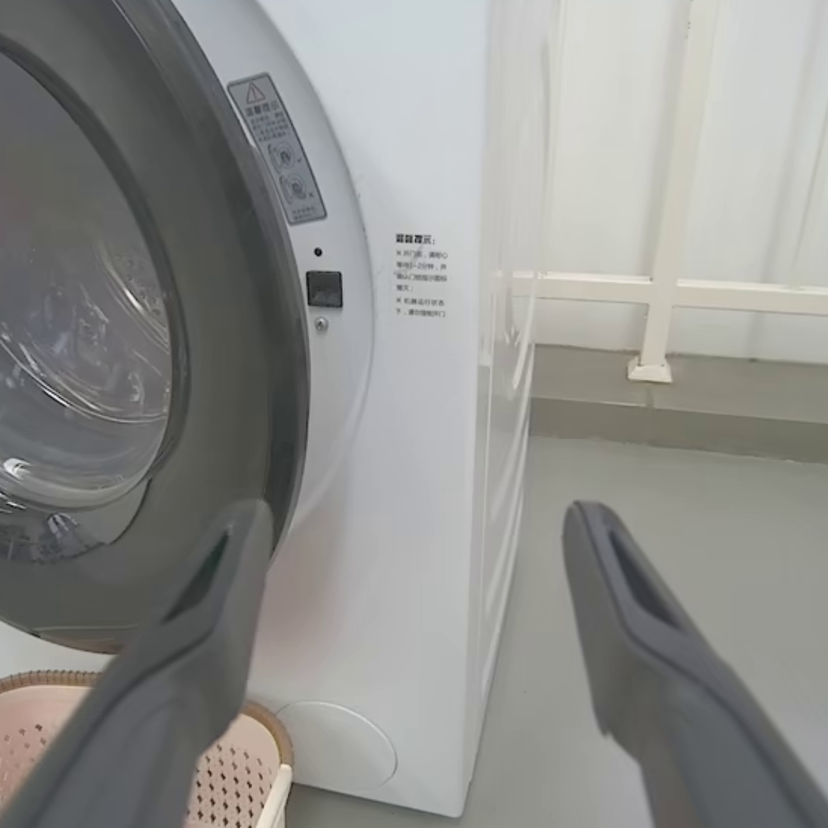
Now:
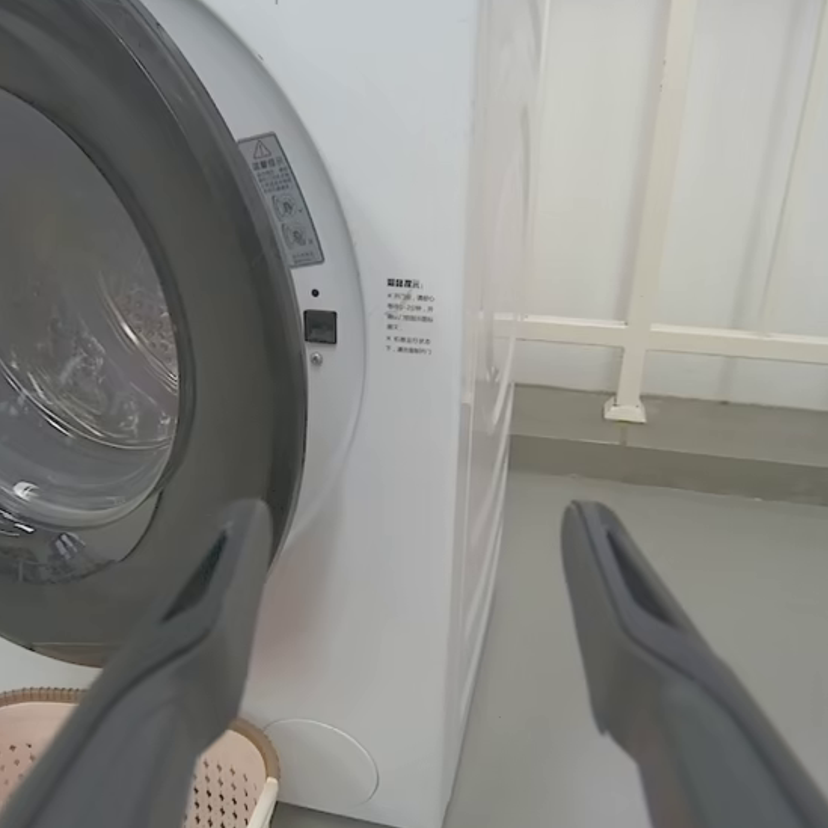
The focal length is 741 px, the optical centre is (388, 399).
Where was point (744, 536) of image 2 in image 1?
[775, 499]
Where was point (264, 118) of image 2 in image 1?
[256, 57]
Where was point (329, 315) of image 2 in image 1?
[334, 276]
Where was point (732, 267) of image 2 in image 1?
[763, 218]
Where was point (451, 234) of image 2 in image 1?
[467, 182]
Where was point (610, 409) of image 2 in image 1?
[634, 369]
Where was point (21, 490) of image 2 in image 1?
[13, 468]
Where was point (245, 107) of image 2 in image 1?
[234, 46]
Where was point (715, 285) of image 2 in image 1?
[745, 237]
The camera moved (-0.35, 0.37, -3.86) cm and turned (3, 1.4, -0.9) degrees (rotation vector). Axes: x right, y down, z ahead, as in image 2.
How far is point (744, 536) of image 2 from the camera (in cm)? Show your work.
Same point in image 1: (775, 499)
Lens distortion: small
With the camera's turn undone = (775, 499) rotated by (-3, -1.4, 0.9) degrees = (754, 543)
Shift in x = 754 - 744 = 10 px
Pixels from centre = 754 - 388 = 366 px
Depth = (focal length * move right - pixels from centre * move ahead) / shift = (741 * (-0.35) - 366 * (-3.86)) / 10 = (-259.35 - (-1412.76)) / 10 = 1153.41 / 10 = 115.3 cm
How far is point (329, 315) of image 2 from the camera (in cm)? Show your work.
Same point in image 1: (334, 276)
Lens distortion: small
With the camera's turn undone = (334, 276) rotated by (-3, -1.4, 0.9) degrees = (318, 314)
Shift in x = 318 - 329 = -11 px
Pixels from centre = 318 - 388 = -70 px
Depth = (focal length * move right - pixels from centre * move ahead) / shift = (741 * (-0.35) - (-70) * (-3.86)) / (-11) = (-259.35 - 270.2) / (-11) = -529.55 / (-11) = 48.1 cm
